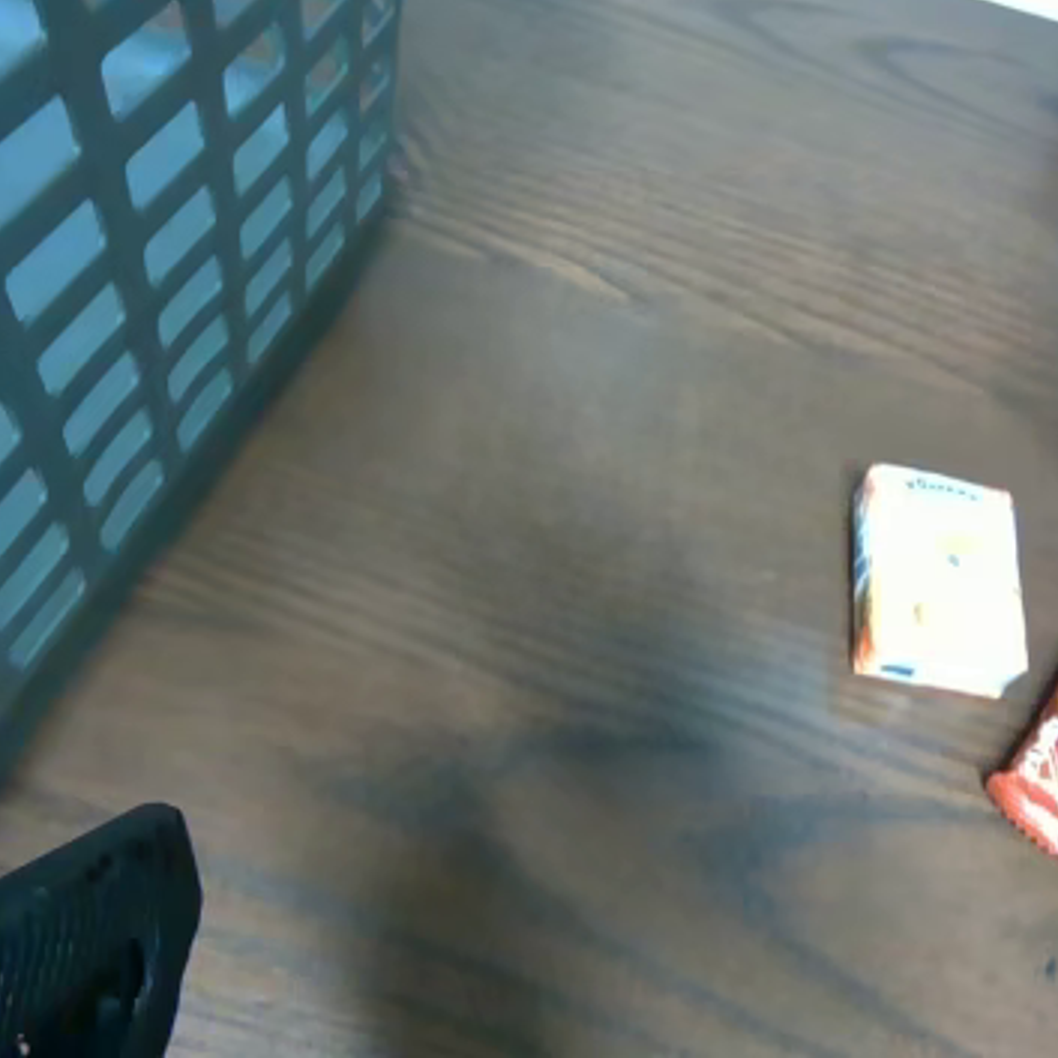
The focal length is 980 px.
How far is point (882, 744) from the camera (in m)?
0.315
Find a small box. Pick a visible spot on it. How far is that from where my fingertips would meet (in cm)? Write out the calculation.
Where the fingertips would meet: at (646, 866), depth ≈ 9.5 cm
Small box: at (936, 552), depth ≈ 32.5 cm
Forward = object depth − fingertip depth = 32.5 − 9.5 = 23.0 cm
Right of the fingertips ≈ 9.4 cm
Down from the fingertips ≈ -2.3 cm
Straight-line distance = √(forward² + right² + down²) = √(23.0² + 9.4² + (-2.3)²) = 25.0 cm
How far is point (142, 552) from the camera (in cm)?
28.8
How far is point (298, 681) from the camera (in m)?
0.289
